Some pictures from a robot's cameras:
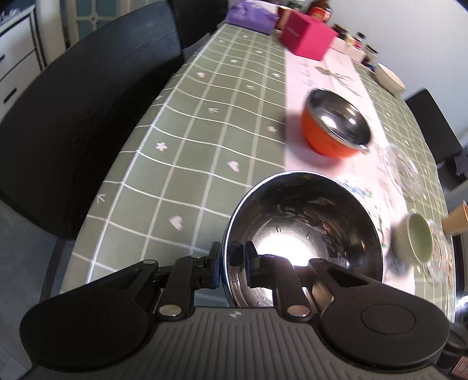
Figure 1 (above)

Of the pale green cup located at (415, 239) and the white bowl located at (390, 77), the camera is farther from the white bowl.
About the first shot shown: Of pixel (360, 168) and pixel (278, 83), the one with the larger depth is pixel (278, 83).
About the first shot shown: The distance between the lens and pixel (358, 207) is 15.3 centimetres.
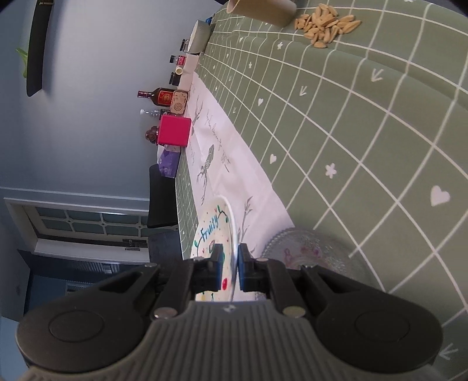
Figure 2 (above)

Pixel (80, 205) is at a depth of 133.7 centimetres.
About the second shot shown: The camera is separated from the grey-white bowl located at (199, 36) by 64.1 centimetres.
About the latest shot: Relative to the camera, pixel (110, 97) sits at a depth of 94.1 centimetres.
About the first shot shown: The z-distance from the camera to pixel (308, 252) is 17.6 centimetres.
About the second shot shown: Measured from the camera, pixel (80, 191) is 128.8 centimetres away.
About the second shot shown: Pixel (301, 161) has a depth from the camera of 22.8 centimetres.
